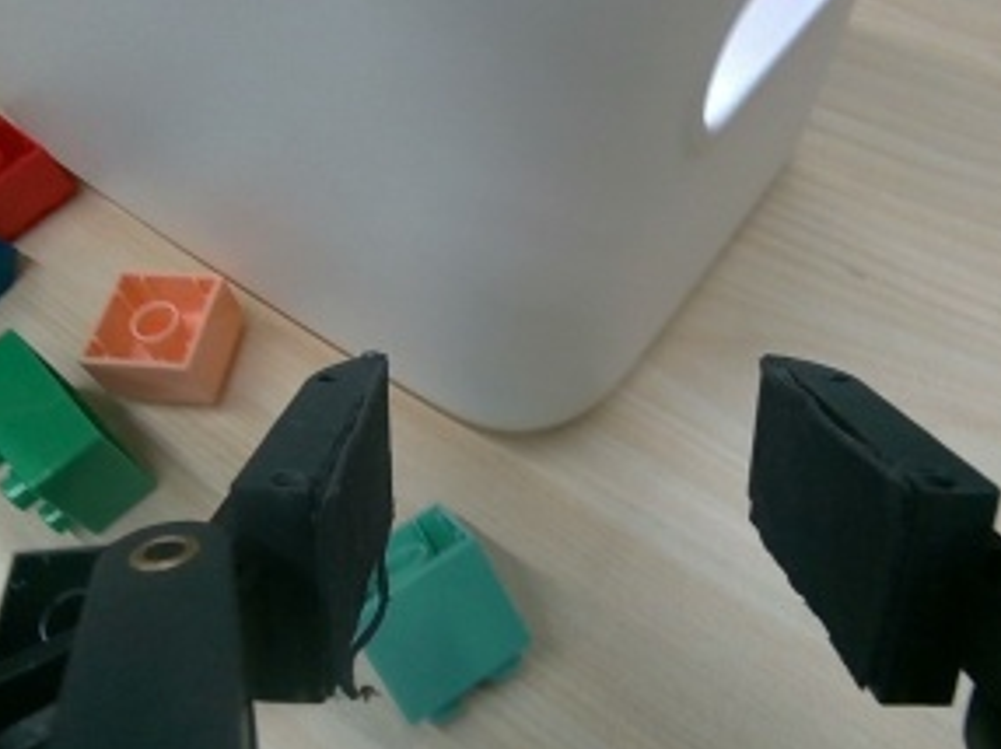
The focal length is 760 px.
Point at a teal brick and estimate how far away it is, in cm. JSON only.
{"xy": [446, 617], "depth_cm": 15.9}
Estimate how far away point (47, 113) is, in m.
0.226
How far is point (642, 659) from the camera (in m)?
0.175
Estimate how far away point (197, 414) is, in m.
0.217
